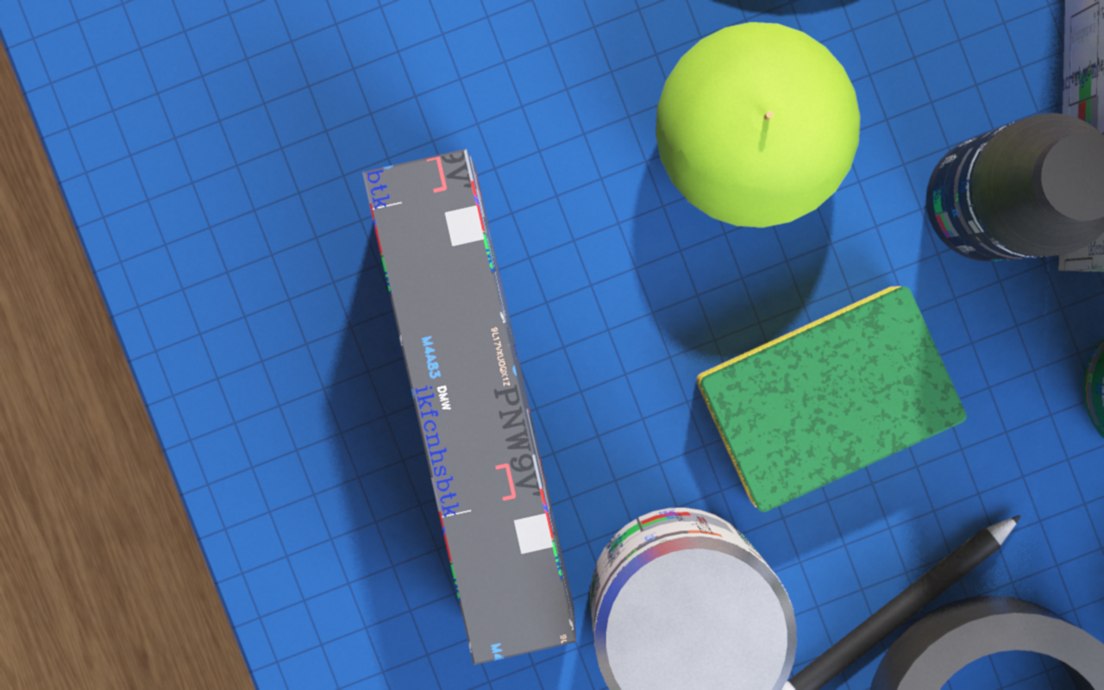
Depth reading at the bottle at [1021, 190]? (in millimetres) 711
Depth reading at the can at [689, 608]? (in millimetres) 735
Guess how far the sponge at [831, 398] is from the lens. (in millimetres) 812
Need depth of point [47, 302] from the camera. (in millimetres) 1618
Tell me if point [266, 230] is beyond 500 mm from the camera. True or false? true
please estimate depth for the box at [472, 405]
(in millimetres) 754
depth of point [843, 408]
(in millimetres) 812
